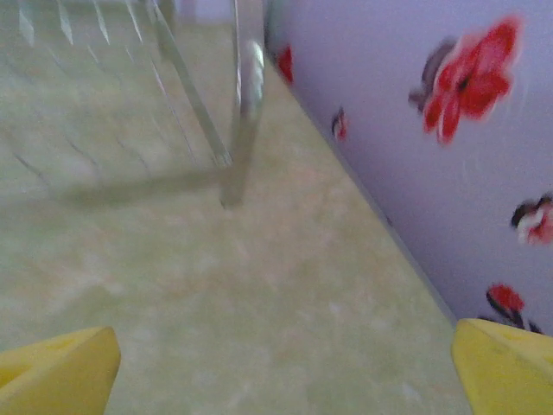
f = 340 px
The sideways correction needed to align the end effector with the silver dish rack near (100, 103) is 8.0in left.
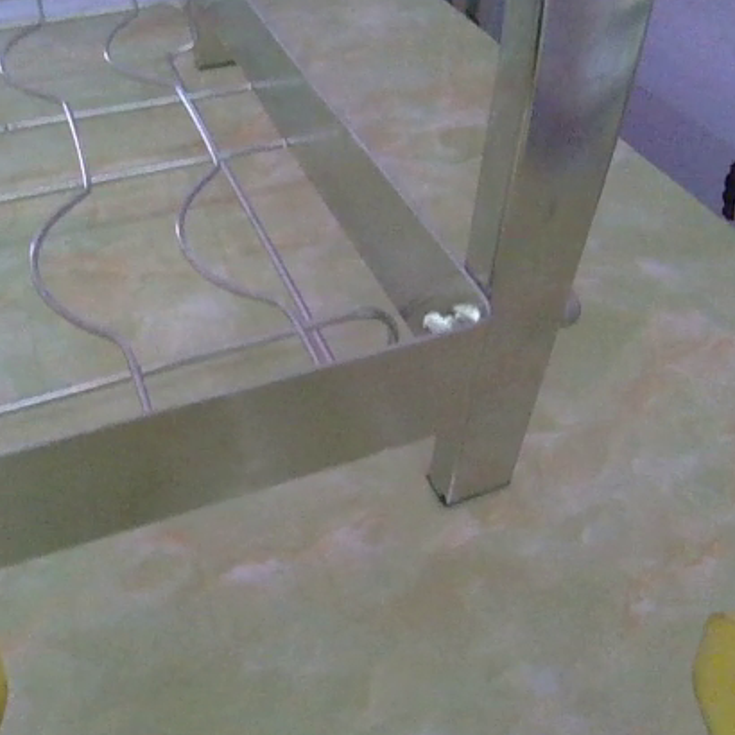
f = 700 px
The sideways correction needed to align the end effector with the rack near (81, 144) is 4.3in left.
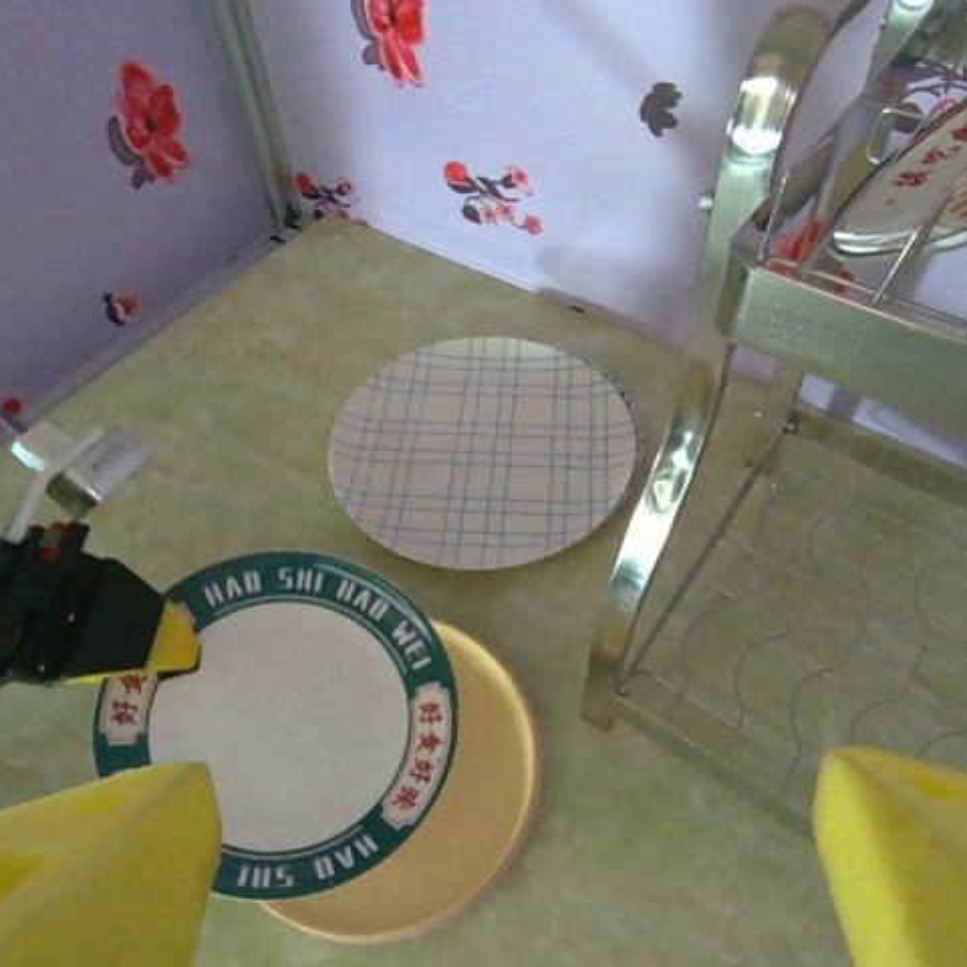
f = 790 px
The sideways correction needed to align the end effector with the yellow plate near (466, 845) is 0.9in left.
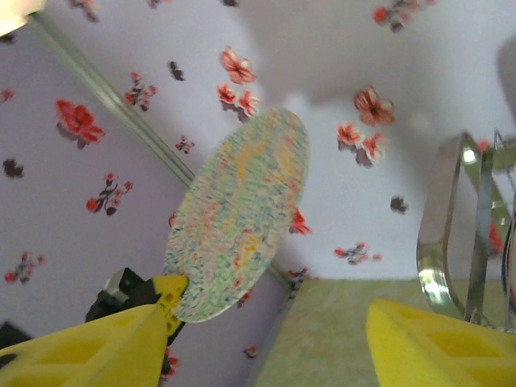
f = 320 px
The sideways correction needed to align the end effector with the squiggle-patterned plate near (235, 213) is 1.1in left.
